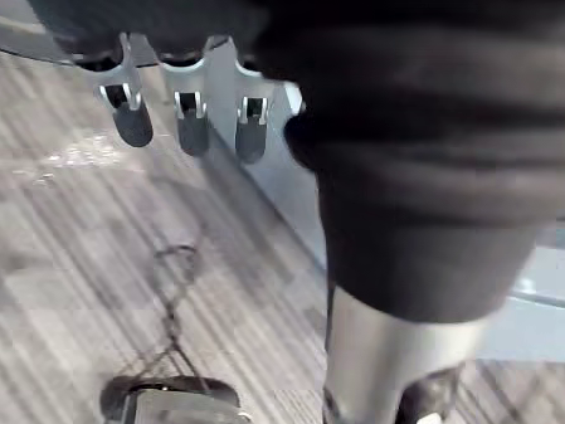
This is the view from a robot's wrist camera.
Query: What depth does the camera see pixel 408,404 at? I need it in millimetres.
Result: 67
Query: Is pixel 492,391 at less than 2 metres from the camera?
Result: Yes.
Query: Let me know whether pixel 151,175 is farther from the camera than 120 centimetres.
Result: No.
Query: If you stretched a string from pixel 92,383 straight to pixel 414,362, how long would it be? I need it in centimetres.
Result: 57.6
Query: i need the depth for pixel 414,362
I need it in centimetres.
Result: 6.3
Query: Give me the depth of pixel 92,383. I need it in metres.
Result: 0.510
